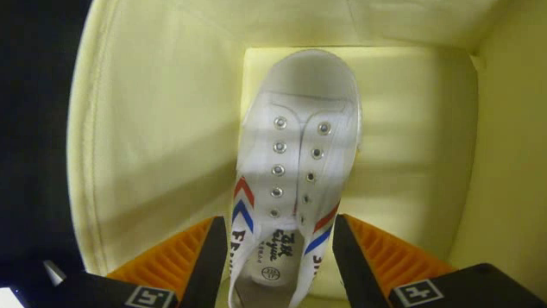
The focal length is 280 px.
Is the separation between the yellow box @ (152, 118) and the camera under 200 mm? yes
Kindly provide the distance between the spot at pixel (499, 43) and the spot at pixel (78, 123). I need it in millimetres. around 231 mm
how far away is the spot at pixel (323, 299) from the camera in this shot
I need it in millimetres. around 235 mm
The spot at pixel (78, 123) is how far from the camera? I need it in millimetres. around 97 mm
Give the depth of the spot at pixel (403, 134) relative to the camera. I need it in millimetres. around 206 mm
